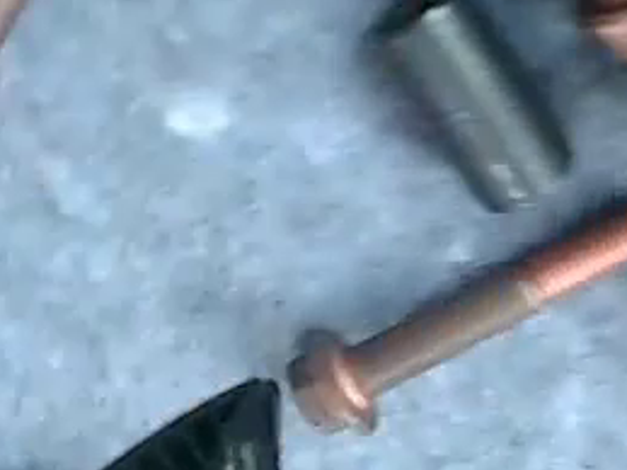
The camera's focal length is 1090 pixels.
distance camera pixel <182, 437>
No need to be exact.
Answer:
Approximately 113 millimetres.
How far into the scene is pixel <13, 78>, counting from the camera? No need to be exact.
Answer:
182 millimetres, roughly.
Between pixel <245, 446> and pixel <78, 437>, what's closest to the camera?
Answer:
Pixel <245, 446> sits closer.
